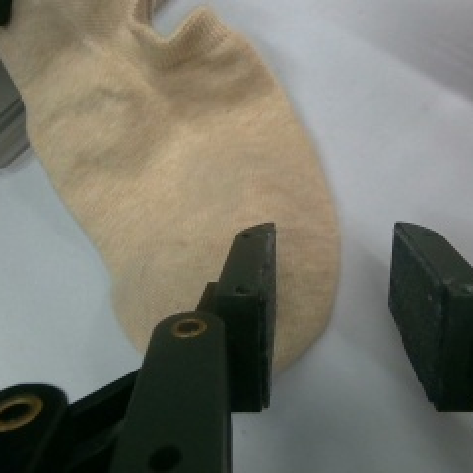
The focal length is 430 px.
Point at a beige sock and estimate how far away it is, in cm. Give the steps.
Location: (170, 138)
Opposite edges: (78, 219), (291, 112)
Span in the image = √((291 − 78)² + (219 − 112)²) = 238 px
True span ≈ 8.0 cm
Distance from the camera = focal length × true span / span in the image = 430 × 8.0 / 238 = 14.5 cm
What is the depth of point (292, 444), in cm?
11.3
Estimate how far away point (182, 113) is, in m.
0.14
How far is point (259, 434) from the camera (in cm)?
11.5
